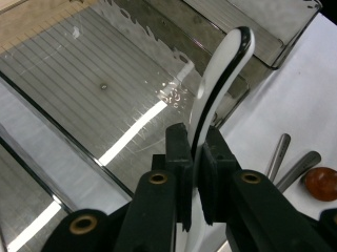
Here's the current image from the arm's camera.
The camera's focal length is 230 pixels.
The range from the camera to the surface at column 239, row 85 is 23.2 cm.
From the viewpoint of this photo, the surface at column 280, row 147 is 29.0 cm away.
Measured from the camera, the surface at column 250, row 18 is 37.1 cm away.
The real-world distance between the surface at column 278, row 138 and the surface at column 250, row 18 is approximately 20.6 cm.
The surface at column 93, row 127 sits 25.3 cm from the camera.
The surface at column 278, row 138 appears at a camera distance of 29.9 cm.
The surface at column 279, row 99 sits 32.3 cm from the camera.
